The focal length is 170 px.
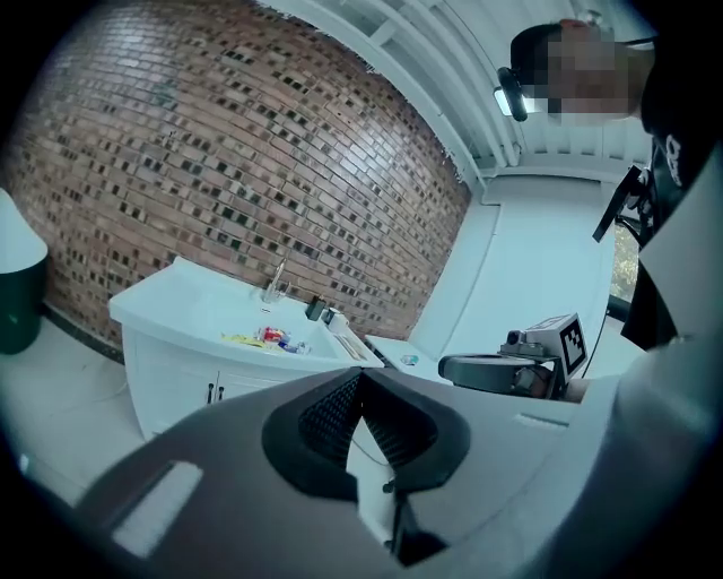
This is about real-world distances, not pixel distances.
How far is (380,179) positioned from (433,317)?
1.282m

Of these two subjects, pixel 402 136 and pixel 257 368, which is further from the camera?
pixel 402 136

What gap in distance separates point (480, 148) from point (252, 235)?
2369 millimetres

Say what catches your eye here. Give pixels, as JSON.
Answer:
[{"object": "doors", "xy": [182, 389]}]

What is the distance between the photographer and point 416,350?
4.912 ft

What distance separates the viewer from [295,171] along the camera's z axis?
0.756m

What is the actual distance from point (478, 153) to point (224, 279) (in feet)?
8.643

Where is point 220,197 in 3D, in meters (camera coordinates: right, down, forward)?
(-0.668, -0.426, 0.618)

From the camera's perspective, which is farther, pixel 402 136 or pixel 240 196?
pixel 402 136

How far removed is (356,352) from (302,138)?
3.783 feet

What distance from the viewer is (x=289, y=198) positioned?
2.591 ft

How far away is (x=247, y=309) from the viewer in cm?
71.7

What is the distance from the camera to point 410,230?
127.3 centimetres

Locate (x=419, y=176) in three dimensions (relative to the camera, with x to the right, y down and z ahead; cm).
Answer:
(45.2, -86.2, 116.5)

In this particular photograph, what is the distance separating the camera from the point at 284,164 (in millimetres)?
716

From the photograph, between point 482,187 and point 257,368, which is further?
point 482,187

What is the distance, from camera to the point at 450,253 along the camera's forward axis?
164.3cm

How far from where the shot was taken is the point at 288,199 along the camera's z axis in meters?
0.790
